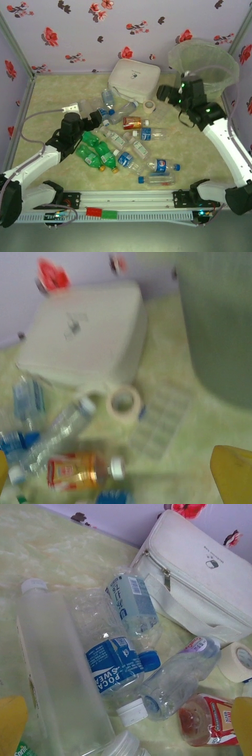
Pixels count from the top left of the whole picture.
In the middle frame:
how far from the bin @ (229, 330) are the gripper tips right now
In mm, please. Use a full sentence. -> The distance from the fingertips to the bin @ (229, 330) is 170 mm.
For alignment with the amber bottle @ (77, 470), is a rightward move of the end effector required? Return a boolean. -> false
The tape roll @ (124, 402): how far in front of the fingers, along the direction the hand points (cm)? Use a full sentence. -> The approach-axis offset between the TCP and the tape roll @ (124, 402) is 25.8 cm.
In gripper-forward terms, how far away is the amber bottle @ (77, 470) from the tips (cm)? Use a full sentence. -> The axial distance from the jaws to the amber bottle @ (77, 470) is 16.9 cm.
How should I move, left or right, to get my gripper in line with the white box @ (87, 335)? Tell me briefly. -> Measured against the claw, the white box @ (87, 335) lies left.
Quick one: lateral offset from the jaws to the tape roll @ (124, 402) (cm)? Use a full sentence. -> The lateral move that lines the hand up with the tape roll @ (124, 402) is 3.5 cm to the right.
